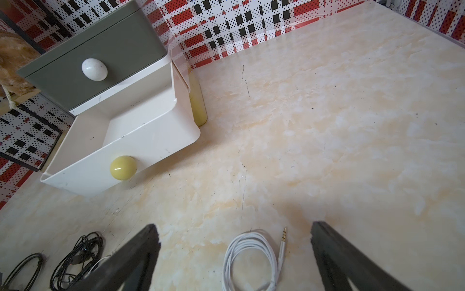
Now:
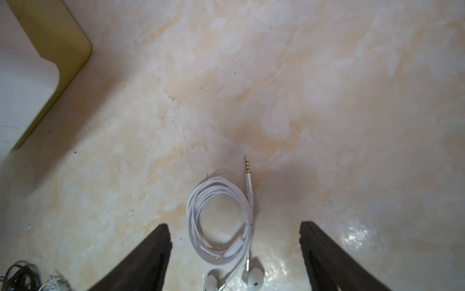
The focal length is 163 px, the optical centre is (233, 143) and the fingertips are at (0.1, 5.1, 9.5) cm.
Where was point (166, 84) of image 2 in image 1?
[243, 156]
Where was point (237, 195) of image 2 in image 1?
[270, 255]
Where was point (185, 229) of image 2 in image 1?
[221, 266]
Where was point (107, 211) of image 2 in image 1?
[170, 224]
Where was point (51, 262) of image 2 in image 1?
[116, 243]
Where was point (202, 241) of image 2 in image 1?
[230, 283]
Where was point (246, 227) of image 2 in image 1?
[271, 284]
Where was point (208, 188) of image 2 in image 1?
[249, 239]
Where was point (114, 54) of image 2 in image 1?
[218, 128]
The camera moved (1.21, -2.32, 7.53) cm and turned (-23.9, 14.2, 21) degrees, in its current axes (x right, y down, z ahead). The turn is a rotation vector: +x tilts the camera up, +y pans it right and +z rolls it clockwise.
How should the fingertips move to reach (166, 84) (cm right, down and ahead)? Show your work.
Same point in image 1: (243, 156)
Lens distortion: small
Without the rotation = (243, 156) rotated by (23.9, -14.2, -21) degrees = (193, 90)
Parallax in x = 193 − 166 = 27 px
Pixels from centre = 193 − 233 = -40 px
Depth = (focal length × move right − pixels from centre × move ahead) / parallax = (163 × 1.21 − (-40) × 7.53) / 27 = (197.23 − (-301.2)) / 27 = 498.43 / 27 = 18.5 cm
Right of the camera ≈ -7.6 cm
Down from the camera ≈ -6.2 cm
From the fingertips = (right, down, depth) − fingertips = (-7.6, -6.2, 18.5) − (0.1, 5.1, 9.5) = (-7.7, -11.3, 9.0) cm
If I closed now, would that point be between the fingertips? no
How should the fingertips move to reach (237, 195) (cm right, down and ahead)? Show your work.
Same point in image 1: (270, 255)
Lens distortion: small, but non-square pixels can throw off triangulation
Estimated depth ≈ 14.2 cm
Right of the camera ≈ 0.3 cm
Down from the camera ≈ 4.2 cm
From the fingertips = (right, down, depth) − fingertips = (0.3, 4.2, 14.2) − (0.1, 5.1, 9.5) = (0.2, -0.9, 4.7) cm
If I closed now, would that point be between the fingertips? no
